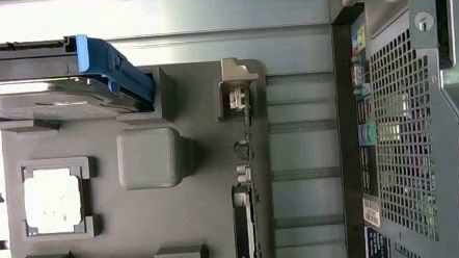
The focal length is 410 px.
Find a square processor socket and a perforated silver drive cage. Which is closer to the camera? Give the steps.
Square processor socket: pixel (54, 181), depth ≈ 31.8 cm
Perforated silver drive cage: pixel (437, 147), depth ≈ 19.3 cm
Compare the depths: 19.3 < 31.8
Closer: perforated silver drive cage
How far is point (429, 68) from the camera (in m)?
0.195
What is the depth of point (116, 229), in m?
0.332
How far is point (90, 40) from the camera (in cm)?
17.4
